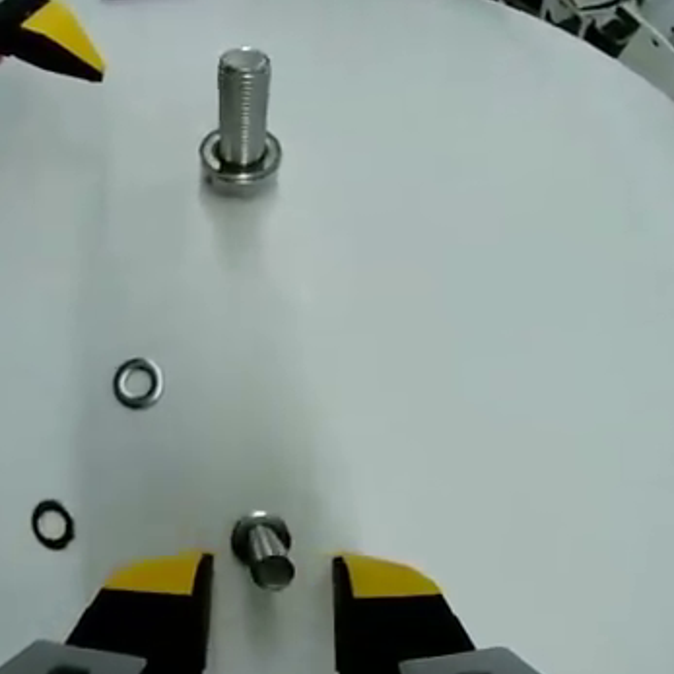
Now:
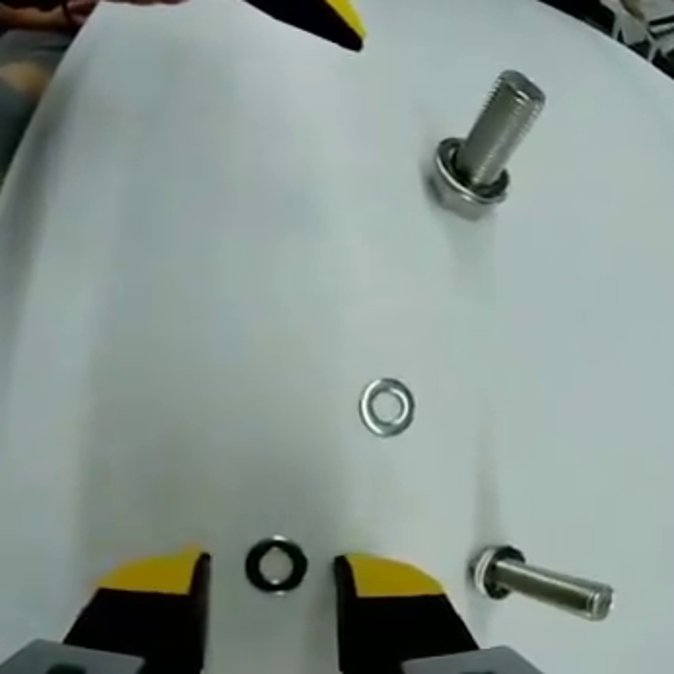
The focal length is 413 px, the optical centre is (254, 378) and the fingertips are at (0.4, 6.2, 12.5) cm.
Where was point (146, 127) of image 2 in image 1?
[6, 169]
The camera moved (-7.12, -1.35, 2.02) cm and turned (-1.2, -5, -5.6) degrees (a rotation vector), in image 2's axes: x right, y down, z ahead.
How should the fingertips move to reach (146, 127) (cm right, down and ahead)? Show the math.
Same point in image 1: (6, 169)
Lens distortion: too large to triangulate
Depth ≈ 16.5 cm
Right of the camera ≈ -5.1 cm
Down from the camera ≈ -11.9 cm
Offset = (right, down, depth) − fingertips = (-5.1, -11.9, 16.5) − (0.4, 6.2, 12.5) = (-5.5, -18.1, 4.0) cm
Between the fingers? no
